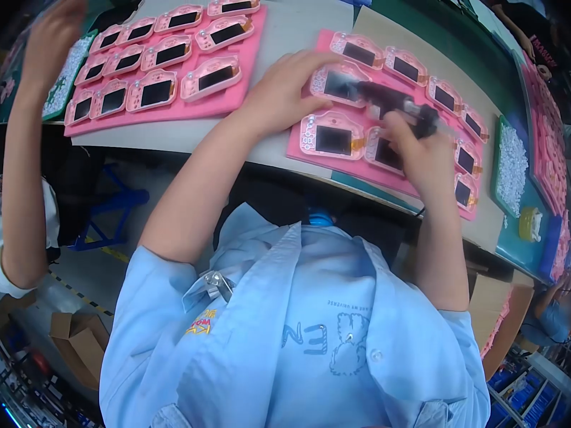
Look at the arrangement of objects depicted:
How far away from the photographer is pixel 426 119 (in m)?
0.169

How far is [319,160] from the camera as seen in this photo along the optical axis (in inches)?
10.63

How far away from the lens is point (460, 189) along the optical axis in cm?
29.1

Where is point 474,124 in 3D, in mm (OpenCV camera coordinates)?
(369, -183, 282)

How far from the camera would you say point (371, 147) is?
270 mm

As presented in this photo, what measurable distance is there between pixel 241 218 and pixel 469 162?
1.516ft

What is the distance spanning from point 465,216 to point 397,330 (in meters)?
0.285

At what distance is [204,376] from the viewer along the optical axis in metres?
0.107

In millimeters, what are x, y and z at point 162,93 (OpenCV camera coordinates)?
(-172, -171, 238)

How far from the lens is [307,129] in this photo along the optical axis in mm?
261

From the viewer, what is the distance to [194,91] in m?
0.240

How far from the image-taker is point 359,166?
27.5cm

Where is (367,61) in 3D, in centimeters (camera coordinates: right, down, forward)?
(12.0, -23.0, 25.2)

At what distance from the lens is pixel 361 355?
0.147 metres
